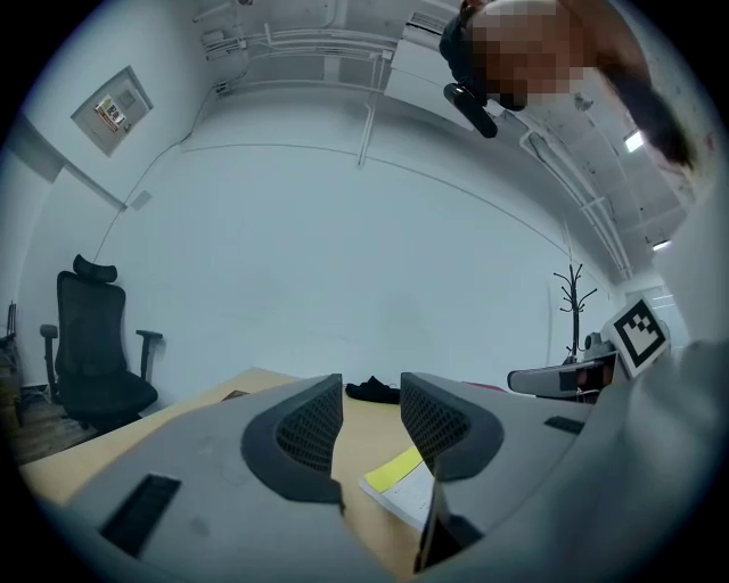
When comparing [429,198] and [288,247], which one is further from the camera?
[429,198]

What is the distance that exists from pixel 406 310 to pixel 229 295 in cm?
88.1

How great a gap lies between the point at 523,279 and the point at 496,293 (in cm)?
37.9

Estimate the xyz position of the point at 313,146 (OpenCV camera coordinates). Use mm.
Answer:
(-372, -988, 940)

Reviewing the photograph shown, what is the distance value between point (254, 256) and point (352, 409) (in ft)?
2.657

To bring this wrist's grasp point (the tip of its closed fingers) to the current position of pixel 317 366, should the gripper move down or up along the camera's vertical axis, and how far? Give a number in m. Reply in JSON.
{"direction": "down", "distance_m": 0.290}

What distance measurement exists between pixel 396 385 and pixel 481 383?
1.818 feet

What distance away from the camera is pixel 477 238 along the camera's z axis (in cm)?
102.5

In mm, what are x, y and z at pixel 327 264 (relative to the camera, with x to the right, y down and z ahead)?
(-200, -128, 820)

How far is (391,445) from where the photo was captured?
1.106 feet

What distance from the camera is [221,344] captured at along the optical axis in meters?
0.659

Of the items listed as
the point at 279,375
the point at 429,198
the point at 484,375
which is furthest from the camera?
the point at 429,198

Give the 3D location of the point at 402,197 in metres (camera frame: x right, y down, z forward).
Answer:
(0.210, -0.575, 0.971)

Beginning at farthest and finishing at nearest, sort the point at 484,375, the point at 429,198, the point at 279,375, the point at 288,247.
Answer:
the point at 429,198 > the point at 484,375 > the point at 288,247 > the point at 279,375

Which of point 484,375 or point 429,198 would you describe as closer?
point 484,375

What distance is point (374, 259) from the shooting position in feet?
2.844

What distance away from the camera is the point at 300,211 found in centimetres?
84.4

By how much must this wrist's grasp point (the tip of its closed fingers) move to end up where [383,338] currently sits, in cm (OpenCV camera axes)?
(6.3, 17.7, 69.5)

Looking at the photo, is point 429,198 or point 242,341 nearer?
point 242,341

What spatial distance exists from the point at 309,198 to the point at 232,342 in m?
0.842

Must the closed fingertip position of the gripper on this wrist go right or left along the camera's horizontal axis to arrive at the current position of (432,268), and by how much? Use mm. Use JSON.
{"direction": "right", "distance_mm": 346}

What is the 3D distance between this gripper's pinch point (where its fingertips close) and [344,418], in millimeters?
477

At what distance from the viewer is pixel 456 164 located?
1148 millimetres

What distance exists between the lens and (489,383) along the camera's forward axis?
0.866 metres

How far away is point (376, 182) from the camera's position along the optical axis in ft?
3.149

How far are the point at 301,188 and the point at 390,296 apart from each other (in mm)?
793

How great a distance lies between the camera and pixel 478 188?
1138 mm
